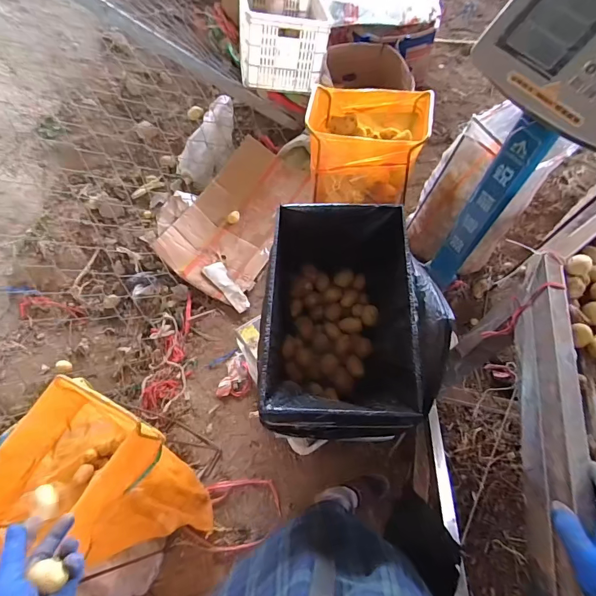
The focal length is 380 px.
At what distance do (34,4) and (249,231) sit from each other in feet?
5.172

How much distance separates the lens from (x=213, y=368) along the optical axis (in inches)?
53.14

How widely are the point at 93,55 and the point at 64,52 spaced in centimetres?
14.0

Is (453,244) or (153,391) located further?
(153,391)

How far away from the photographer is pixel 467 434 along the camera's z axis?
1.214 m

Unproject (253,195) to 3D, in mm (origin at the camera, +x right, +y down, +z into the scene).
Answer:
(-190, -442, 1654)

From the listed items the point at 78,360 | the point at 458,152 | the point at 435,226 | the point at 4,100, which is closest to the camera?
the point at 458,152

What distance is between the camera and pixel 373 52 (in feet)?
6.019

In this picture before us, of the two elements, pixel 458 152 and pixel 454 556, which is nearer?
pixel 454 556

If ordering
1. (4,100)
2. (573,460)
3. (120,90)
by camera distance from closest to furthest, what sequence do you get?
(573,460), (4,100), (120,90)

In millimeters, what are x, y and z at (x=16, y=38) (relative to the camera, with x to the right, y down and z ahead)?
(-1335, -1235, 1821)

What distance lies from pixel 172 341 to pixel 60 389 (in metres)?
0.669

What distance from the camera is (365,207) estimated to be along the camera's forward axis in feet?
2.451

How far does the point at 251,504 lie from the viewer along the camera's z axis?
3.732ft

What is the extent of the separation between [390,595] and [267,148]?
154.9 centimetres

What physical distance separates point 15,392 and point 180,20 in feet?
5.990

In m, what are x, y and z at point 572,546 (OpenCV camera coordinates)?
(0.281, 0.255, 0.393)

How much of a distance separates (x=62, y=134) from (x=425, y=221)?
164.3cm

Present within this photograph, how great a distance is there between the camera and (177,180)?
178.6 centimetres

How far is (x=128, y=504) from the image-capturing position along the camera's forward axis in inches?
39.06

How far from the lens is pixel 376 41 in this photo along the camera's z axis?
180.0cm

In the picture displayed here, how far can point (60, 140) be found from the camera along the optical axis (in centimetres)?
173.9

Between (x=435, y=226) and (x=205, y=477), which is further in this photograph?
(x=435, y=226)
